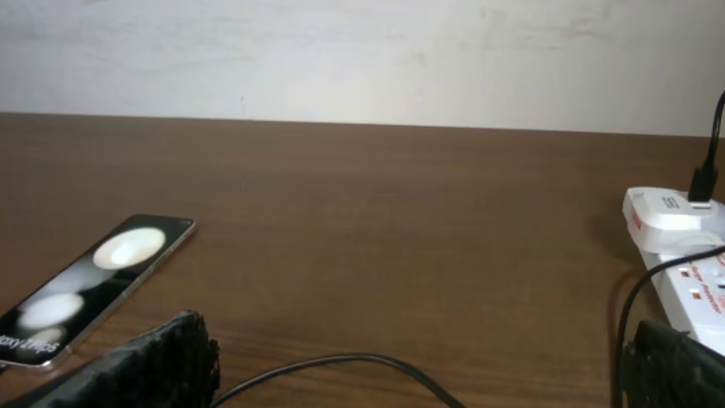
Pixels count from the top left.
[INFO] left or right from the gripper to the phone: left
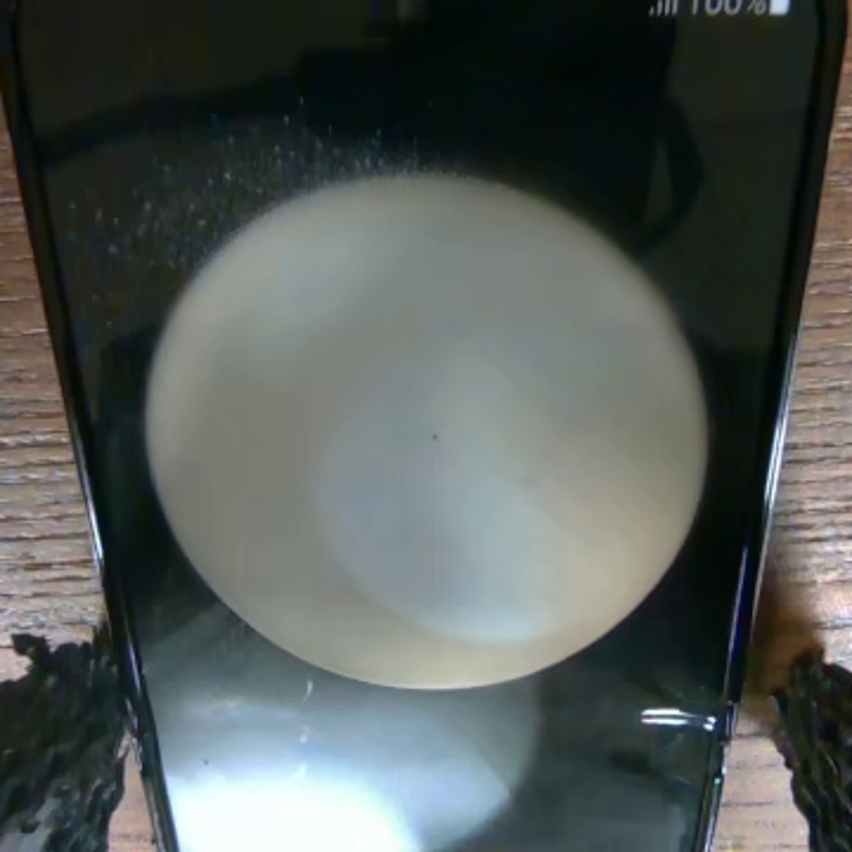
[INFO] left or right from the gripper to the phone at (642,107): right
